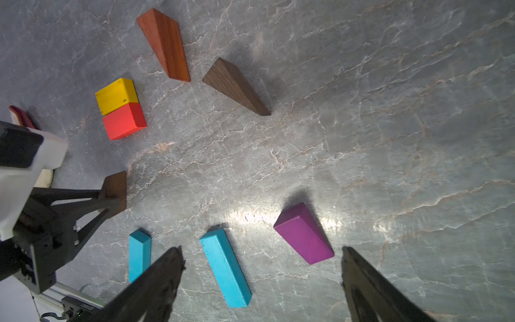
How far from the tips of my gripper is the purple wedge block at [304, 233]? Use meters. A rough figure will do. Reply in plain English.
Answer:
Something like 0.08 m.
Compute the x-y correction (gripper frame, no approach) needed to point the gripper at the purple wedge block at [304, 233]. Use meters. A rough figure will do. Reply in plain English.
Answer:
Move 0.04 m to the right and 0.04 m down.
